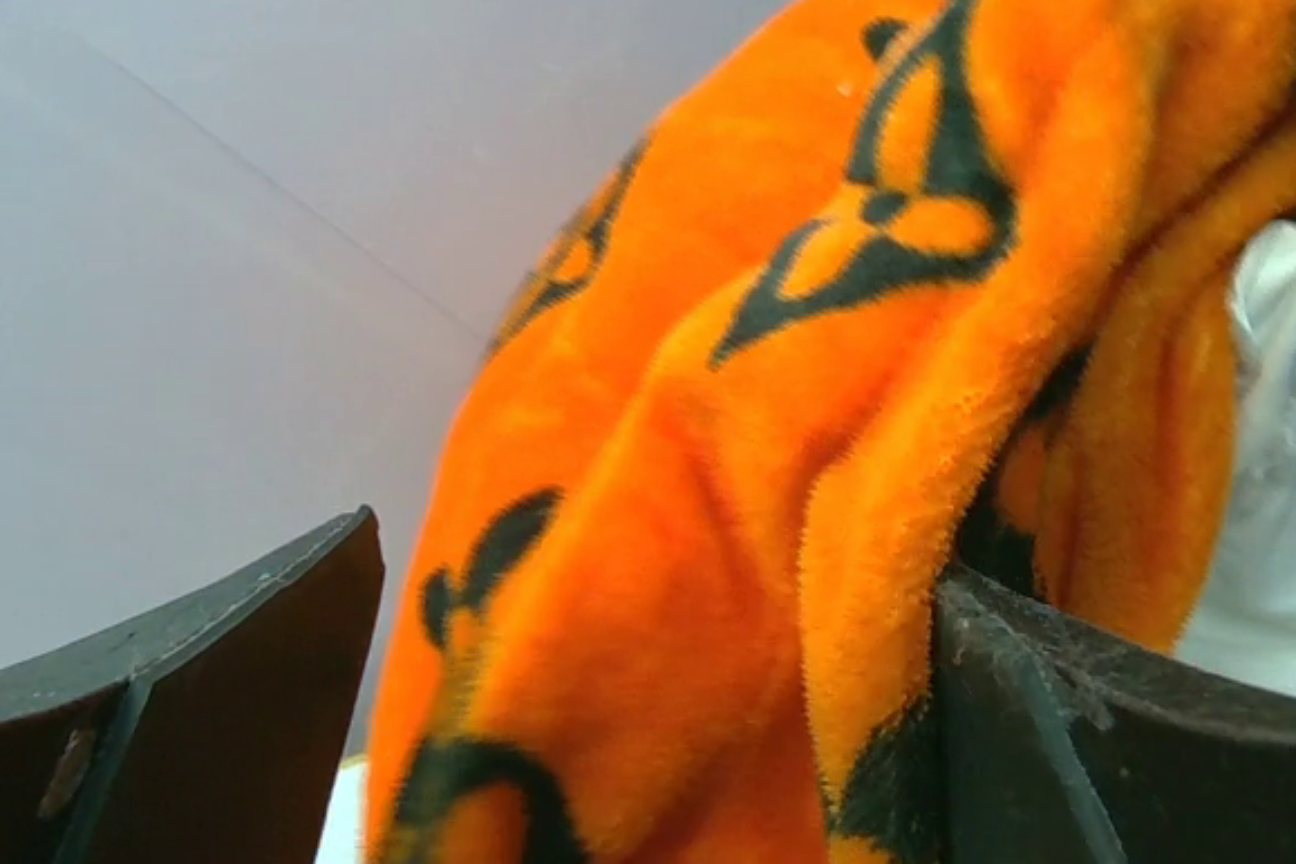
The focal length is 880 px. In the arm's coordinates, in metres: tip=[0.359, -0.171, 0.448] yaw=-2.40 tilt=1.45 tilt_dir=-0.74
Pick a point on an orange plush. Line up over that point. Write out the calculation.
Orange plush: pixel (891, 294)
Spot straight below the gripper: (613, 535)
Error right in the image ≈ 0.055 m
Error up in the image ≈ 0.022 m
Image right, in the arm's axes = (cos(yaw), sin(yaw)) = (cos(-2.40), sin(-2.40)) = (-0.737, -0.675)
Image up, in the arm's axes = (-sin(yaw), cos(yaw)) = (0.675, -0.737)
Move = error right × image right + error up × image up = 0.055 × (-0.737, -0.675) + 0.022 × (0.675, -0.737) = (-0.026, -0.053) m
Target = tip + move = (0.359, -0.171) + (-0.026, -0.053) = (0.333, -0.224) m
Length of the move = √((-0.026)² + (-0.053)²) = 0.059 m
Lined up before moving (within 0.02 m)? 0.059 ≥ 0.02, so no
